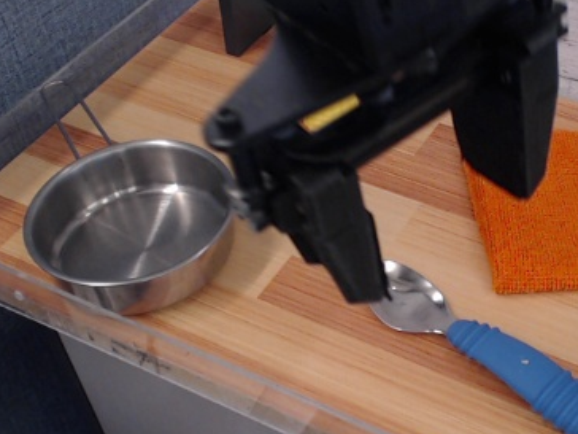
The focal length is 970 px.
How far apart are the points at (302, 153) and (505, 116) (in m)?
0.064
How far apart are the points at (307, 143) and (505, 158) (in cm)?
7.1
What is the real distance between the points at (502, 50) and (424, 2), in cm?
3.7
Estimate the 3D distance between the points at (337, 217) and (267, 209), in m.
0.016
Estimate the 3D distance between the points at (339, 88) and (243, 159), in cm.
2.6
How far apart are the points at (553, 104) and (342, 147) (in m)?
0.062
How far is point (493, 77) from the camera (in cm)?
24.7
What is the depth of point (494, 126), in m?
0.263
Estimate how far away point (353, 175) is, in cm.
21.8
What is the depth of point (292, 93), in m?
0.210
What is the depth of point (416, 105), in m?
0.234
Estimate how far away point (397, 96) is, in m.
0.234
